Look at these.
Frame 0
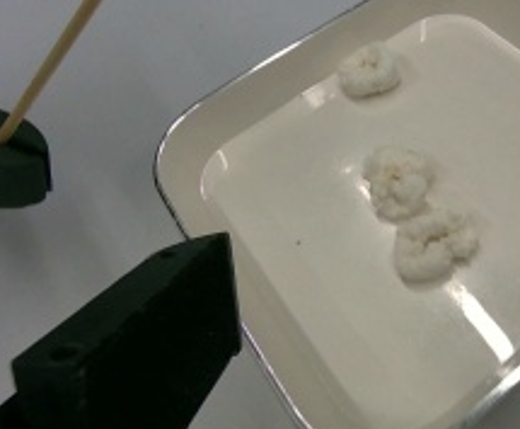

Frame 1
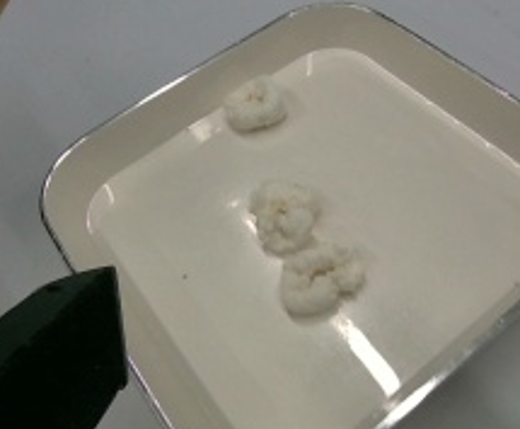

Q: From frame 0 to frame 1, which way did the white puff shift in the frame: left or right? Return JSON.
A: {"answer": "left"}
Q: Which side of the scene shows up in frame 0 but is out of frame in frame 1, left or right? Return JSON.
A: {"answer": "left"}
